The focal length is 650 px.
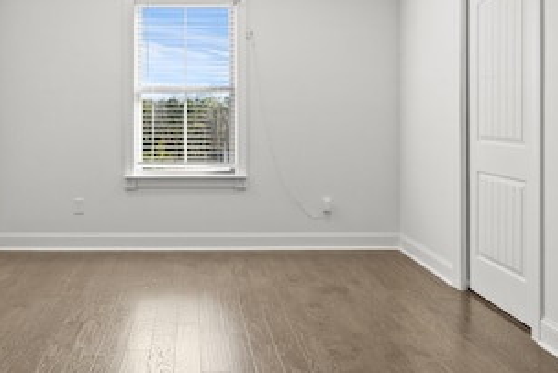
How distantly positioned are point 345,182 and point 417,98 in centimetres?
95

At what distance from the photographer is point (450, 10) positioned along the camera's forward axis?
4590 millimetres

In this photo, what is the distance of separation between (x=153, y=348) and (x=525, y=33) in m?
2.60

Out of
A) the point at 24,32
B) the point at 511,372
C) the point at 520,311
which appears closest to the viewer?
the point at 511,372

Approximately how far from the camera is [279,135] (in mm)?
5590

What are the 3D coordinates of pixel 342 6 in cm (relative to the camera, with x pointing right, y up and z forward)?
(54, 155, 554)

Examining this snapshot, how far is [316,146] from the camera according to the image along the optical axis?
18.5 feet

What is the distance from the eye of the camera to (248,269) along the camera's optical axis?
493cm

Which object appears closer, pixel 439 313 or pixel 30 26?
pixel 439 313

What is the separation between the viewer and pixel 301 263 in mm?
5188

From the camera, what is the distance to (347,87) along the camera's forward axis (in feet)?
18.5

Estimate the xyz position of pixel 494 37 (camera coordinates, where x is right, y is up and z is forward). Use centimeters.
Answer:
(129, 91, 408)

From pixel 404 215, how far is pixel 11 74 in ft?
11.5

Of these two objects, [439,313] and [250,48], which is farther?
[250,48]

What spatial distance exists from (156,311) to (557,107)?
2.39 metres

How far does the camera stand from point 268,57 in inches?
217

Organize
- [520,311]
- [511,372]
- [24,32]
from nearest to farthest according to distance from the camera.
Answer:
[511,372] → [520,311] → [24,32]

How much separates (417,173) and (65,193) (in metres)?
2.90

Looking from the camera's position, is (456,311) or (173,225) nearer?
(456,311)

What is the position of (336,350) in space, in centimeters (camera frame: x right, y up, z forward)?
(26, -78, 336)

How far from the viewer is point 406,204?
564cm

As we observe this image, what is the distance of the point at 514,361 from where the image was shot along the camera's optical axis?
3.35 metres

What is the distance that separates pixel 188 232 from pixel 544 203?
2.94 metres
